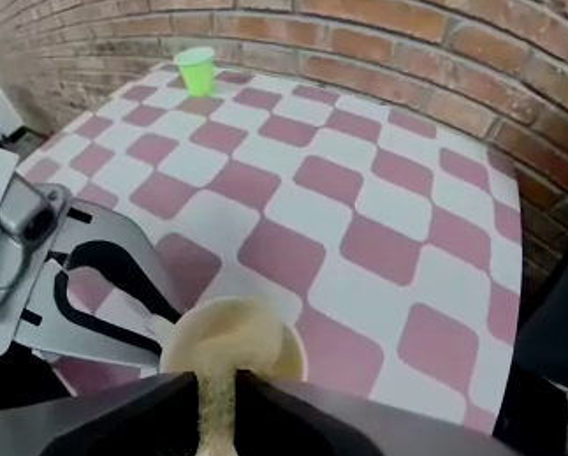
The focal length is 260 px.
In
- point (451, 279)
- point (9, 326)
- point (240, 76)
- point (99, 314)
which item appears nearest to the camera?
point (9, 326)

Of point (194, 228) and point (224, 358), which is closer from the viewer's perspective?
point (224, 358)

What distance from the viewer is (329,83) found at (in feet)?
1.61

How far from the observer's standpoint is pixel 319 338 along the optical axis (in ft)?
0.79

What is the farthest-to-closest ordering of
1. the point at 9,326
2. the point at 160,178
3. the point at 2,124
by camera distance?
the point at 2,124 > the point at 160,178 > the point at 9,326

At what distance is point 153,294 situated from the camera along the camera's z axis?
0.16 meters

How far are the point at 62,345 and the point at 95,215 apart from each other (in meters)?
0.08

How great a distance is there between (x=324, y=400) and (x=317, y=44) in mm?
533

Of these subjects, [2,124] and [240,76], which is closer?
[240,76]

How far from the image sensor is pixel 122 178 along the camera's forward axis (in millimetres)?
343

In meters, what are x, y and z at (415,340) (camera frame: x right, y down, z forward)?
(0.132, 0.106, 0.245)

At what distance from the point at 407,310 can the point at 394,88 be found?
0.38 meters

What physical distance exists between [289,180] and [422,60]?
30.4 cm

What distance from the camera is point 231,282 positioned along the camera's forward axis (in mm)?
265

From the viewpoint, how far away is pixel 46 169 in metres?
0.35

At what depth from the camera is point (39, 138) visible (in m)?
1.51

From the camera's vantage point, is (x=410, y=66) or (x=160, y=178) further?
(x=410, y=66)

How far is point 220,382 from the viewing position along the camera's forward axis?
0.10 metres

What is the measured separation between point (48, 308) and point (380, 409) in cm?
16.5

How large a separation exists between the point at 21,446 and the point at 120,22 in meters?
0.89

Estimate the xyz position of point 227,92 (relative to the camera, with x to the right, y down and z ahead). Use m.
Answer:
(-0.100, -0.267, 0.483)

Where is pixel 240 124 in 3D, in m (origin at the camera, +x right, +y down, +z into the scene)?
(-0.067, -0.172, 0.420)

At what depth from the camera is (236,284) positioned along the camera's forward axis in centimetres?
26.5
